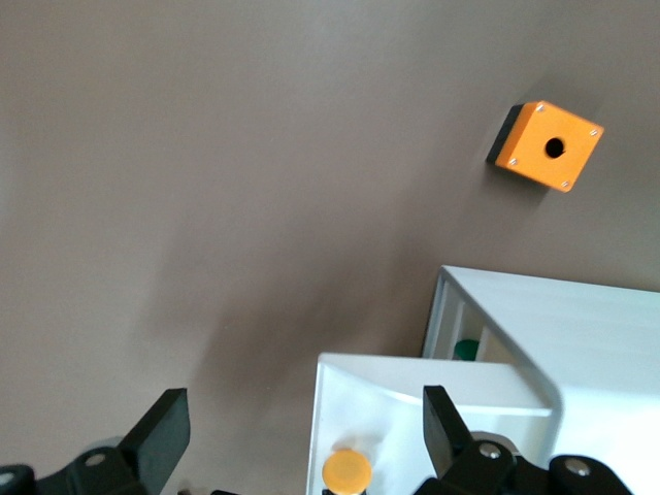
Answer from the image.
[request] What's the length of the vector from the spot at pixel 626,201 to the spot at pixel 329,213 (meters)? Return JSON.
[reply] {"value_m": 0.372}
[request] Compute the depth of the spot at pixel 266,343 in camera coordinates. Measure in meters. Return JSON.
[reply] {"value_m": 0.552}
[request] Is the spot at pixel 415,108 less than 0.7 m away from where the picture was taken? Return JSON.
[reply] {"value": true}
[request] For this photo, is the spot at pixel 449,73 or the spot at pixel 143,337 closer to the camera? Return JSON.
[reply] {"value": "spot at pixel 449,73"}
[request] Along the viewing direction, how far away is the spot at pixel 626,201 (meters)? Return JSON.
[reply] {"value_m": 0.494}
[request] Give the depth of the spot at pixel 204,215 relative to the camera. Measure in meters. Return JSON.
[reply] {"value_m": 0.499}
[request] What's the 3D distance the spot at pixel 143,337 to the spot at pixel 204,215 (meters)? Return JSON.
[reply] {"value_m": 0.199}
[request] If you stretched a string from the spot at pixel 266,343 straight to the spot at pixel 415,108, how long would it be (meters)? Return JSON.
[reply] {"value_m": 0.360}
